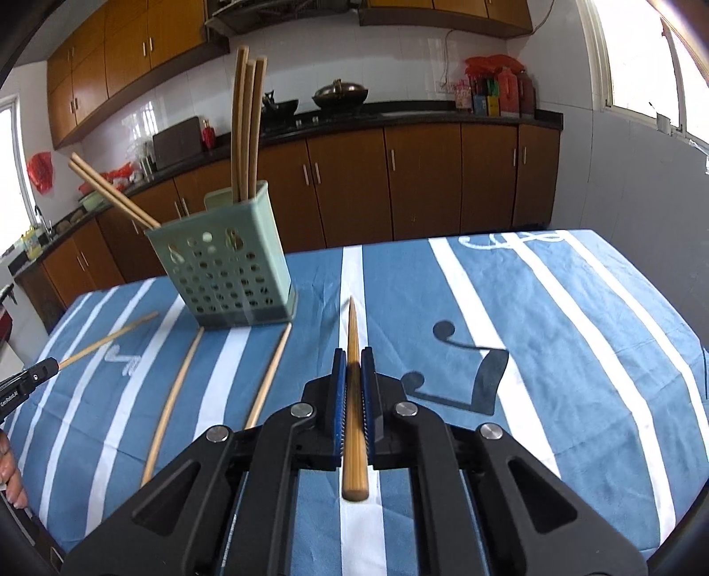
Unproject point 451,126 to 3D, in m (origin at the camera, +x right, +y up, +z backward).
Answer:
(0.486, 0.811, -1.141)

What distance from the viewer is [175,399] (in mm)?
214

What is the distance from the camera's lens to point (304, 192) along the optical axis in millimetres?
1302

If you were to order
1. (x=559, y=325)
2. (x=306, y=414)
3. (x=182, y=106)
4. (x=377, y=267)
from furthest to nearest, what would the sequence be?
1. (x=182, y=106)
2. (x=377, y=267)
3. (x=559, y=325)
4. (x=306, y=414)

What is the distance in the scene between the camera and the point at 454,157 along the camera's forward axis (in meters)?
1.241

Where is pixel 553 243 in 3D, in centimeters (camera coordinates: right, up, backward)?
(32.7, 7.3, -36.0)

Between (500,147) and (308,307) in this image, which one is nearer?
(308,307)

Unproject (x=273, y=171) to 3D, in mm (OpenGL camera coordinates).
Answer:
(-396, 570, -1216)

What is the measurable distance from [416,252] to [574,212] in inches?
62.21

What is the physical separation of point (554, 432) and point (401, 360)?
150 millimetres

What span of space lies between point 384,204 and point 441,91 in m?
1.019

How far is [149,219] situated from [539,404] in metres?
0.388

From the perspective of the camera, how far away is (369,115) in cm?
132.2

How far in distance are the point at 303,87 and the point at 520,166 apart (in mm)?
1421

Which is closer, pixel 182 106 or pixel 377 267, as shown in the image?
pixel 377 267

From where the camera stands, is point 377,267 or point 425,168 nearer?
point 377,267

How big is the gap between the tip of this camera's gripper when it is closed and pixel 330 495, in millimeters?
106

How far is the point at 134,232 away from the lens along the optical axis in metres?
1.268

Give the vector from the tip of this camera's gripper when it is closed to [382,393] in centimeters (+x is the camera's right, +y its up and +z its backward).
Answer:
(0.9, 0.0, 3.9)

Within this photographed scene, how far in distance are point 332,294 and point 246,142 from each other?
0.201 metres

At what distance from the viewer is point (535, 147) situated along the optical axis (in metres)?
1.186

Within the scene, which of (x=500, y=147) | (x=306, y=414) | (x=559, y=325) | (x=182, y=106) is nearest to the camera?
(x=306, y=414)

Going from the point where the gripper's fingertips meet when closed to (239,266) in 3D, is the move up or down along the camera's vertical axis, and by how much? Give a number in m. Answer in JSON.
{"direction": "up", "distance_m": 0.057}

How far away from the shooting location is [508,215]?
1.453 meters

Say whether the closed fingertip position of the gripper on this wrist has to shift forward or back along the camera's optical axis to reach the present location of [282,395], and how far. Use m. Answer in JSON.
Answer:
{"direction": "forward", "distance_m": 0.088}

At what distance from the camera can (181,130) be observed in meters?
1.376

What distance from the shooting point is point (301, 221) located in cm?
139.1
